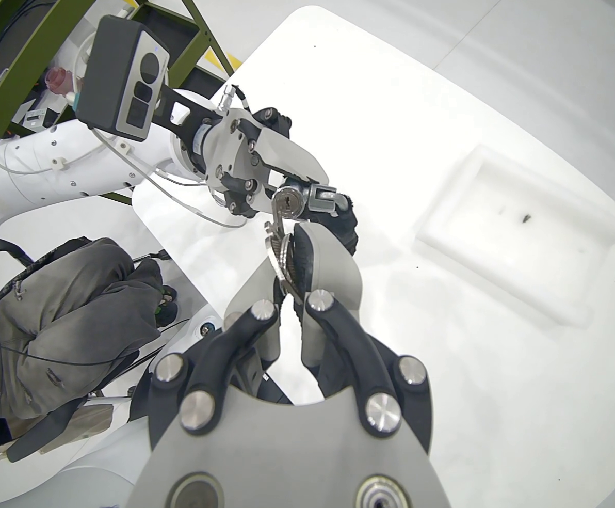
In this photo, does the spot at (228,0) lie less than 840 mm from the point the shot was taken from? no
Based on this photo, what's the distance between the spot at (276,428) and the spot at (189,229)? Use millimetres. 496 mm
Give me the depth of the spot at (474,251). Use millimetres. 374 mm
Estimate the real-world distance between the spot at (126,293) and the spot at (474,251). Use millimetres. 809 mm
Judging by depth only, is the spot at (189,229) nearer to the viewer than the spot at (269,29)? yes
Find which of the spot at (276,428) and the spot at (126,293) lies farther from the camera. the spot at (126,293)
If you stretched a string from the spot at (323,61) straight to the spot at (228,0), how long would it be? Use millimetres. 1391 mm
